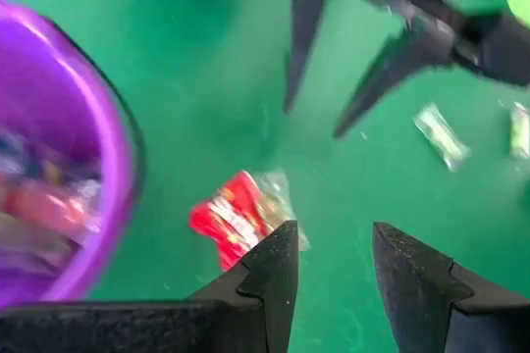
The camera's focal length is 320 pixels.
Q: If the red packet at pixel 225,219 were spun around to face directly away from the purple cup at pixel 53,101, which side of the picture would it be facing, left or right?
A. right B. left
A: A
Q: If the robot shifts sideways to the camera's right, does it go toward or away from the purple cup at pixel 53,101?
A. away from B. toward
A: A
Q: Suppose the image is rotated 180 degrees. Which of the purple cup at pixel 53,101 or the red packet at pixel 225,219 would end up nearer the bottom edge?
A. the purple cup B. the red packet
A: A
